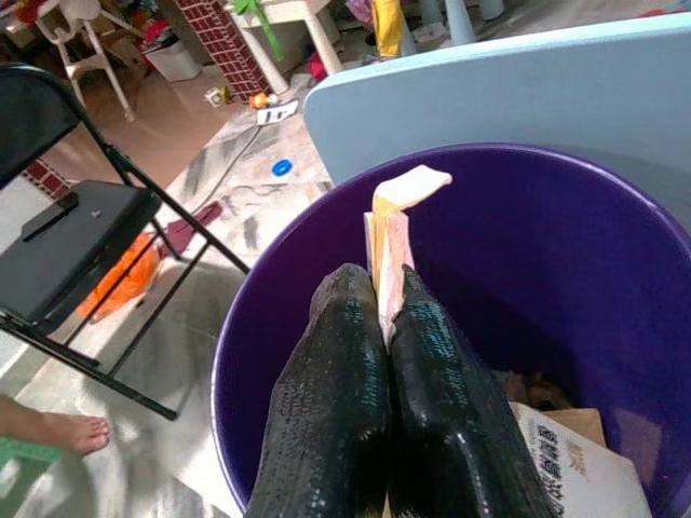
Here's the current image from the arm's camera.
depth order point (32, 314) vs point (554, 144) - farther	point (32, 314)
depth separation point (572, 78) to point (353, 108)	10 cm
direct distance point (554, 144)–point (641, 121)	5 cm
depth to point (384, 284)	8 cm
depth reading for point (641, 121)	28 cm
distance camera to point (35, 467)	116 cm
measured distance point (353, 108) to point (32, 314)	82 cm
